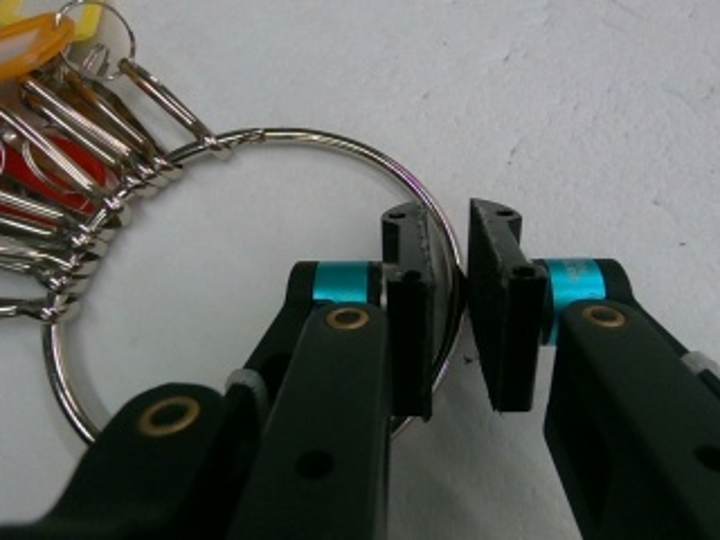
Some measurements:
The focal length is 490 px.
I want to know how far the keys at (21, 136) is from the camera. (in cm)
About 11.8 centimetres
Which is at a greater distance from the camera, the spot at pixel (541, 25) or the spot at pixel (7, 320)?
The spot at pixel (541, 25)
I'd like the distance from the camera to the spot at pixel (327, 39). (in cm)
About 14.3 centimetres
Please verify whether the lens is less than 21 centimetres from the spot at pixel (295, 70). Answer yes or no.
Yes
